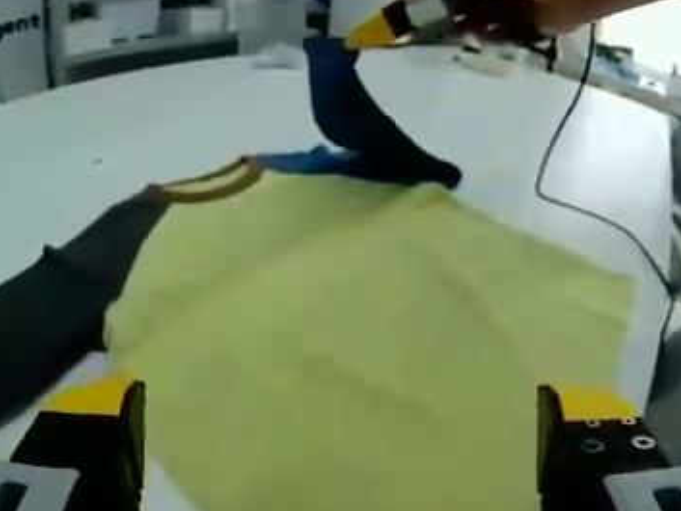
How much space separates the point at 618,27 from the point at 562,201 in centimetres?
550.2

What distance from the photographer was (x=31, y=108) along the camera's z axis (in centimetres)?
63.8

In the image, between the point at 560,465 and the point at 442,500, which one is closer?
the point at 560,465

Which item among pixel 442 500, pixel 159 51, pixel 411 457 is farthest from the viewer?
pixel 159 51

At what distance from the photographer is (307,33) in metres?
2.107

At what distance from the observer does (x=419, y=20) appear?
282 millimetres

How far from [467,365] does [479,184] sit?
28.4 cm

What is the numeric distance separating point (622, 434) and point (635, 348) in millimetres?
246

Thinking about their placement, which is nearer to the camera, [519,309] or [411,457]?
[411,457]

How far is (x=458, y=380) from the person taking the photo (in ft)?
0.774

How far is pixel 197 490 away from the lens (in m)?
0.167

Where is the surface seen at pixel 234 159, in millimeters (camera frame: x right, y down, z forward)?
(-128, -114, 472)

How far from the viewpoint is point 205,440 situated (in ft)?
0.625

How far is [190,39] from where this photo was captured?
1947 mm

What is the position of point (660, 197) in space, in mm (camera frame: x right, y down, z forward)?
(509, -75, 501)

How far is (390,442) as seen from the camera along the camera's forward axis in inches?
7.89

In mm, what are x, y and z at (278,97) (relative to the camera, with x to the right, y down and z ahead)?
(-118, -297, 729)

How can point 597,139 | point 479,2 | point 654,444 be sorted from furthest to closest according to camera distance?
point 597,139
point 479,2
point 654,444

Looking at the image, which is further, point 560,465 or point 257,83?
point 257,83

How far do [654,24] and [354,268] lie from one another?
18.903 feet

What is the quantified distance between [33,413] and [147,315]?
10.4 centimetres

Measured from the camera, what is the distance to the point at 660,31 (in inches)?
133.15

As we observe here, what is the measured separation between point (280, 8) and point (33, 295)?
2.394 m
